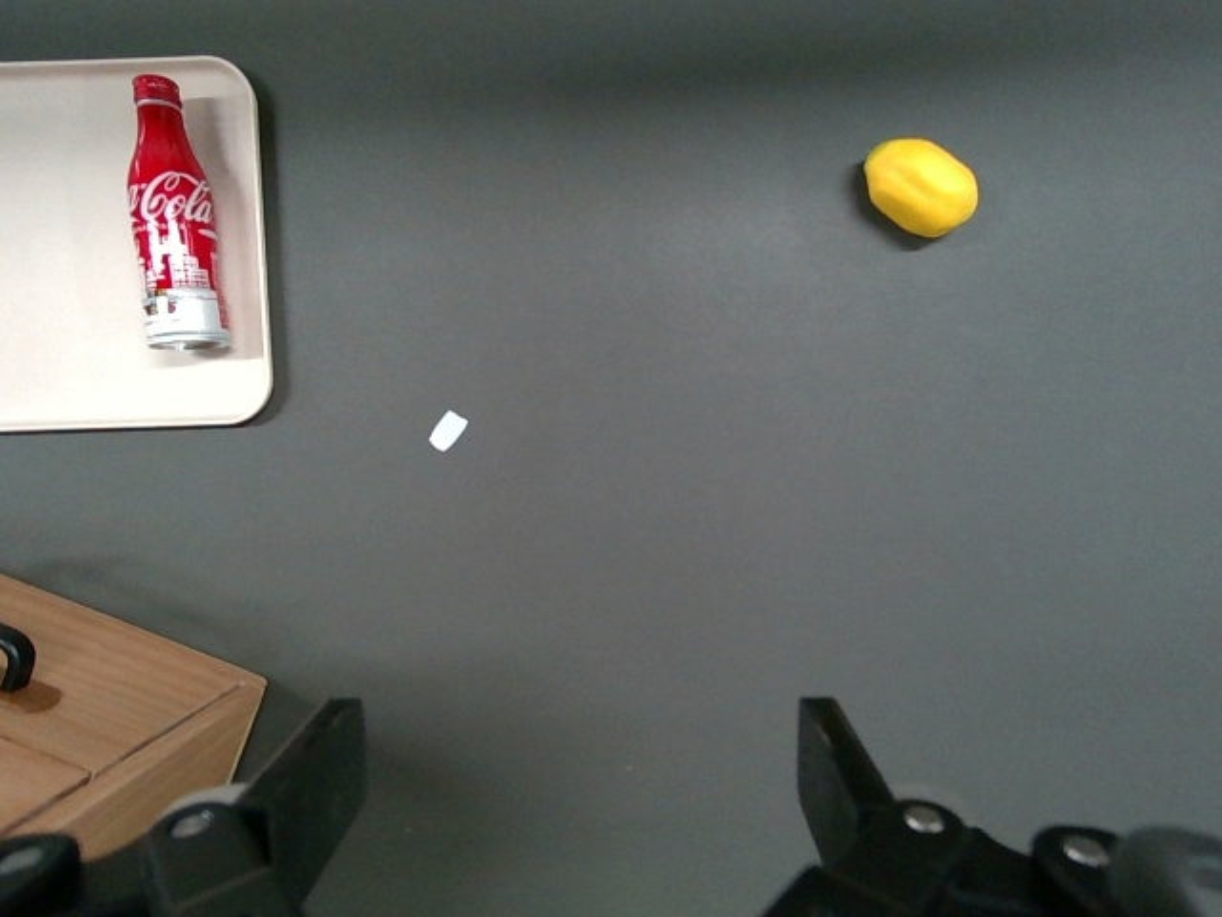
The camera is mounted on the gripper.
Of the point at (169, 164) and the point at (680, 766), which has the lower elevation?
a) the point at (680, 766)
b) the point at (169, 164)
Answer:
a) the point at (680, 766)
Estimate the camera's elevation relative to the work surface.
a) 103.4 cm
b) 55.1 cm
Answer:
b) 55.1 cm
